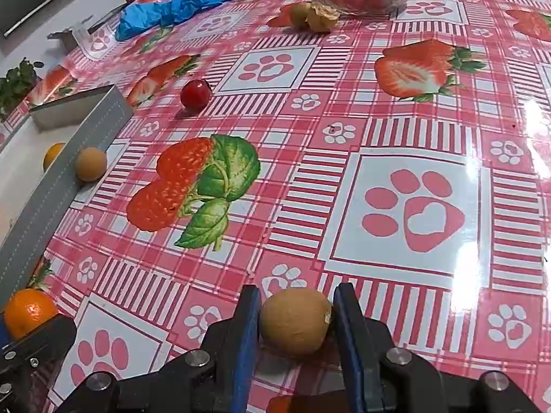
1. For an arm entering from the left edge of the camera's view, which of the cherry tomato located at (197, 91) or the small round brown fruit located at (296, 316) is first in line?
The cherry tomato.
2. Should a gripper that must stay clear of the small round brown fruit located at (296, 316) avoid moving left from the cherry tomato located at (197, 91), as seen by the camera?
No.
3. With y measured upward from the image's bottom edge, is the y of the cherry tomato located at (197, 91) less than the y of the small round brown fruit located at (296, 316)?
No.
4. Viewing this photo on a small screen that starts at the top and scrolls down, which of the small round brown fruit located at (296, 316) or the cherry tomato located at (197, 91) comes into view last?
The small round brown fruit.
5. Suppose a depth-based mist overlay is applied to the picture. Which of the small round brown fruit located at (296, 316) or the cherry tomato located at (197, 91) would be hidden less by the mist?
The small round brown fruit.
